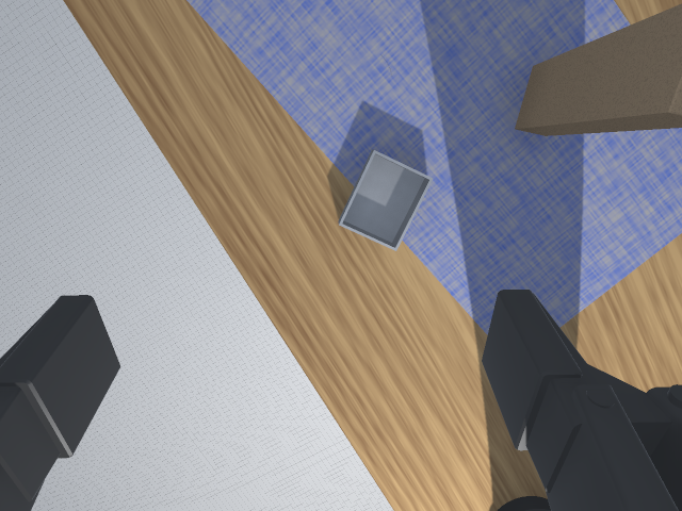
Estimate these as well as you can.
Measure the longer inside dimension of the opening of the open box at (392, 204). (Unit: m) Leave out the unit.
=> 0.07
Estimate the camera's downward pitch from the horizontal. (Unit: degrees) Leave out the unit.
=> 76
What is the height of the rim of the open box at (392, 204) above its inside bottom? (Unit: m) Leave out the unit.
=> 0.02
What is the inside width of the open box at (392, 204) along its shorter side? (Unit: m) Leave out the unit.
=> 0.05
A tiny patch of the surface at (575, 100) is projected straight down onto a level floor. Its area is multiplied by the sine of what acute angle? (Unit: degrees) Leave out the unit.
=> 0
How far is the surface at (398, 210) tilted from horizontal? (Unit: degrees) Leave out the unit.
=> 0
